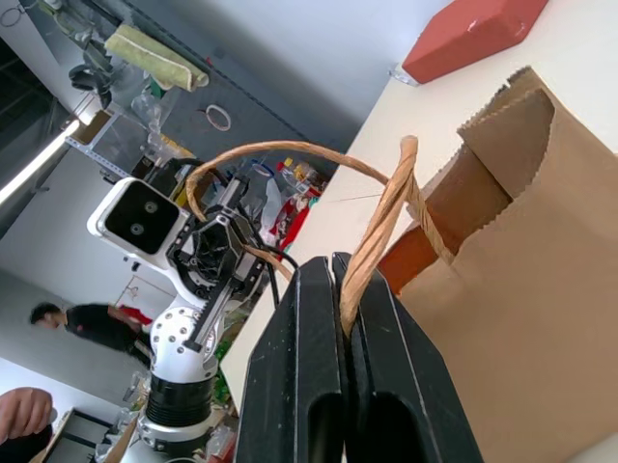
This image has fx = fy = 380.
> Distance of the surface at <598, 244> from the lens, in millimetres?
I'd say 128 millimetres.
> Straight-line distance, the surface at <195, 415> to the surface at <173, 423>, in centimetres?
That's roughly 1.8 centimetres.
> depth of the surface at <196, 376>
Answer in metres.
Approximately 0.302 metres.
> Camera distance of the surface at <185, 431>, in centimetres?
30.2 centimetres, roughly.
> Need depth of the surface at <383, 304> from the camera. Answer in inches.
Looks like 2.7 inches.
